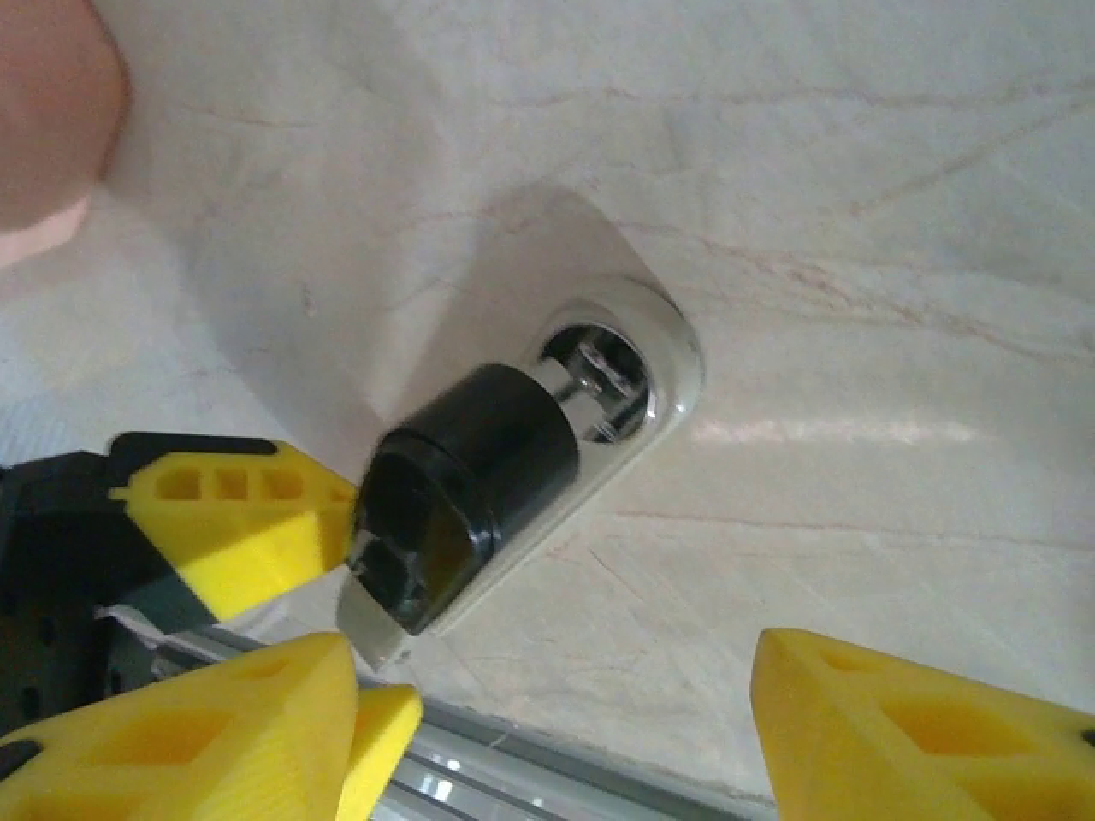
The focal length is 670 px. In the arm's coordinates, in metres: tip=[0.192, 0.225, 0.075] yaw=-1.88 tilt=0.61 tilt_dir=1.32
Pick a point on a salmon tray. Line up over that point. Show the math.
Salmon tray: at (52, 105)
Going straight down, the gripper lands at: (728, 454)
Offset right in the image ~ -0.200 m
Offset up in the image ~ 0.065 m
Image right, in the arm's axes = (cos(yaw), sin(yaw)) = (cos(-1.88), sin(-1.88)) = (-0.304, -0.953)
Image up, in the arm's axes = (-sin(yaw), cos(yaw)) = (0.953, -0.304)
Move = offset right * image right + offset up * image up = -0.200 * (-0.304, -0.953) + 0.065 * (0.953, -0.304) = (0.123, 0.171) m
Goal = tip + move = (0.192, 0.225) + (0.123, 0.171) = (0.315, 0.396) m
Distance to move = sqrt(0.123**2 + 0.171**2) = 0.211 m
Lined up already (within 0.02 m)? 0.211 >= 0.02, so no
